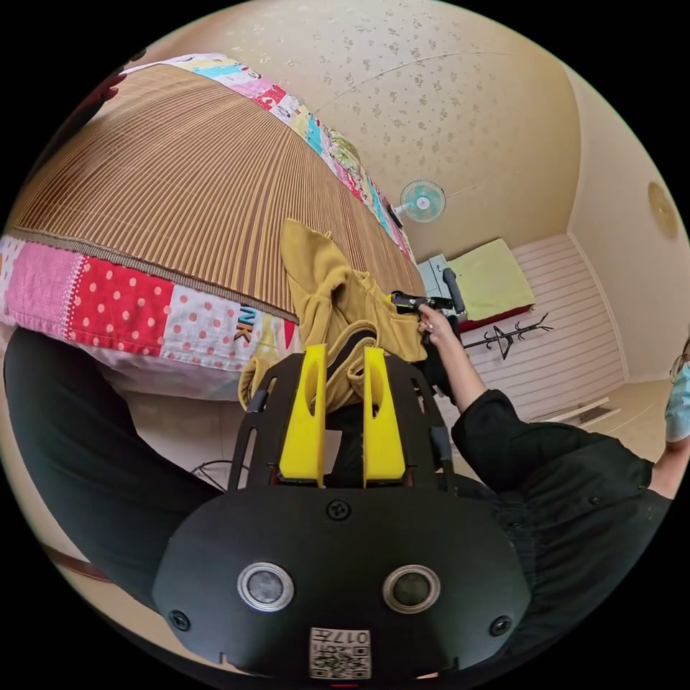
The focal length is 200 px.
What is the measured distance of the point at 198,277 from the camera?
0.18m

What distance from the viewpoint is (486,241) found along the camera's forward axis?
213.3 cm

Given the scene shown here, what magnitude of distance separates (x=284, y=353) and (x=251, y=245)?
17.0 centimetres

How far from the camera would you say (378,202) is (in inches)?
50.53

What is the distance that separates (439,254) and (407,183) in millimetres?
1169

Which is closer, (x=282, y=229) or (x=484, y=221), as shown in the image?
(x=282, y=229)

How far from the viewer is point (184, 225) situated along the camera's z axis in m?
0.17

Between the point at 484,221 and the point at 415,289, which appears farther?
the point at 484,221

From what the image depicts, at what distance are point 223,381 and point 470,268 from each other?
2904mm

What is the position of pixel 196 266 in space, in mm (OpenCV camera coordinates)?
(-173, -98, 181)

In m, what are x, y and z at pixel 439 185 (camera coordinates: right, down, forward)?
(0.874, -1.593, 1.426)

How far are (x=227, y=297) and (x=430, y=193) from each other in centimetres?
182.3

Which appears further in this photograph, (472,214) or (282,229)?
(472,214)

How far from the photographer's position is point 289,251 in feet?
1.02

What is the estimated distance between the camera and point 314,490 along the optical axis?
0.165ft

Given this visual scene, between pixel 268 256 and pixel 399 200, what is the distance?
1.97 m

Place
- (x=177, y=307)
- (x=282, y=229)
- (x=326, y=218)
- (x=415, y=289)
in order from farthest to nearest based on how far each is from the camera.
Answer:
(x=415, y=289)
(x=326, y=218)
(x=282, y=229)
(x=177, y=307)

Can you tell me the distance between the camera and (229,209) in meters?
0.23

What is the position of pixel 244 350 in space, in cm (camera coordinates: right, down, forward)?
(-13.1, -0.2, 23.8)

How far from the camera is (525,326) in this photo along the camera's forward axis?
2018 millimetres

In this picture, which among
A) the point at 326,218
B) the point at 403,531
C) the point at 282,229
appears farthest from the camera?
the point at 326,218

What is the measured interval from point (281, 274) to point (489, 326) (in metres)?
2.82

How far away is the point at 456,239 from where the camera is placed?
2147 millimetres
